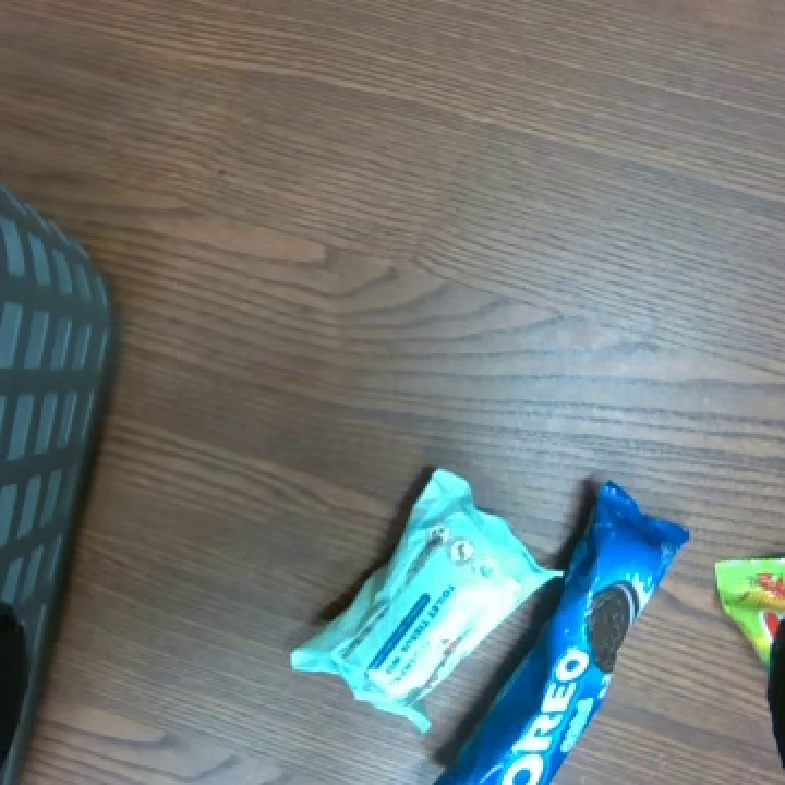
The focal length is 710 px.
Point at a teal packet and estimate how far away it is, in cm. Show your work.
Location: (461, 574)
Edges: (359, 698), (499, 518)
Size in the image = √((499 − 359)² + (698 − 518)²) = 228 px
Actual size ≈ 11.6 cm
Distance = focal length × actual size / size in the image = 710 × 11.6 / 228 = 36.1 cm
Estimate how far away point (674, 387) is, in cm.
38.5
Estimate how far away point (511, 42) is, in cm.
38.7
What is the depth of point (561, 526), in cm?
38.9
